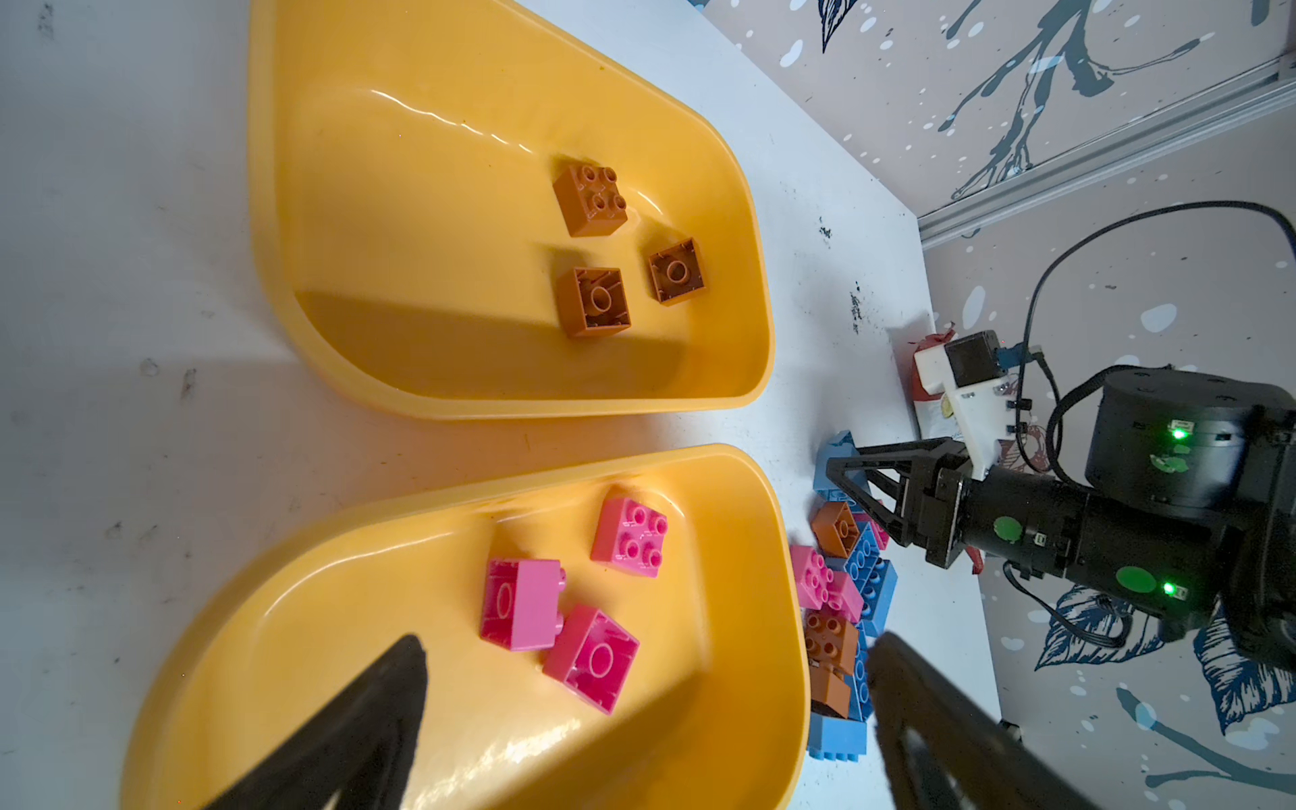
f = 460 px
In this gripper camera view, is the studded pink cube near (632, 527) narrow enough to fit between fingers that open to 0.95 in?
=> No.
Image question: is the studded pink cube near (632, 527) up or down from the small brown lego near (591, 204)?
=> Down.
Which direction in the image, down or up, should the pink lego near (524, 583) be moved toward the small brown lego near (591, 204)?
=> Up.
